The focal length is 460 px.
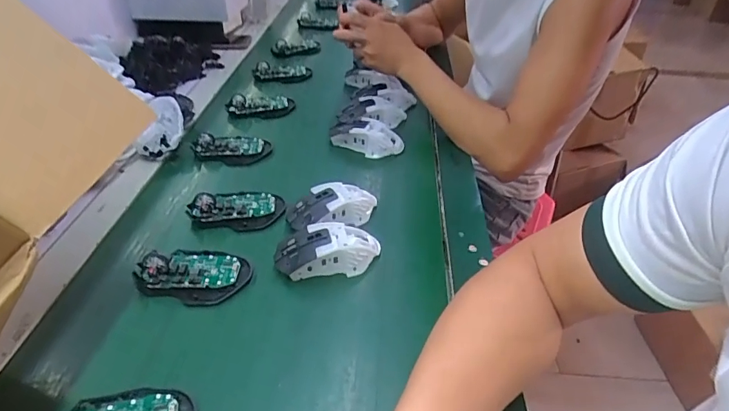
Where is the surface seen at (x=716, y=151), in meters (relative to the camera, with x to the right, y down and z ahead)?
(0.192, -0.029, 0.249)

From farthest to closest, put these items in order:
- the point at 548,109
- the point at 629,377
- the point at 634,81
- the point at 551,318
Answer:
the point at 629,377 > the point at 634,81 > the point at 548,109 > the point at 551,318

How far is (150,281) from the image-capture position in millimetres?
471

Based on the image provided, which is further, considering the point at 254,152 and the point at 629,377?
the point at 629,377

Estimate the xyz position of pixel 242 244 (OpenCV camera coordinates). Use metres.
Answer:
(-0.145, 0.046, 0.541)

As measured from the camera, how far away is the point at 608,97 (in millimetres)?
983

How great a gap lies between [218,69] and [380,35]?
38.7 cm

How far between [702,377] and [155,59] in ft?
4.787

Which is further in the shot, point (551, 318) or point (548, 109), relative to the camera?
point (548, 109)

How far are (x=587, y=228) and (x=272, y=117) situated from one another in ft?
1.848

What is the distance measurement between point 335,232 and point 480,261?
0.165m

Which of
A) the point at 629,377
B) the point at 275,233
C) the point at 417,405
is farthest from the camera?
the point at 629,377

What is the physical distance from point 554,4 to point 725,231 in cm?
47.3

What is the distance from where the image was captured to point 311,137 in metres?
0.706

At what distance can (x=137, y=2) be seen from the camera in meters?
1.038

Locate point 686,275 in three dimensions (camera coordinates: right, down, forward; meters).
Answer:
(0.199, 0.043, 0.281)

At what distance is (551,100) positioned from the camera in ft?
2.068

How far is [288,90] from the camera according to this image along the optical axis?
872mm

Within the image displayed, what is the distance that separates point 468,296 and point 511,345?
57 mm

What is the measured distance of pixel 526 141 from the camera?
644 mm

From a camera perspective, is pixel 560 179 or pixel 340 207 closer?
pixel 340 207

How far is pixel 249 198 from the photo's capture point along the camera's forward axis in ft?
1.925

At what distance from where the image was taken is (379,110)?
74.3cm
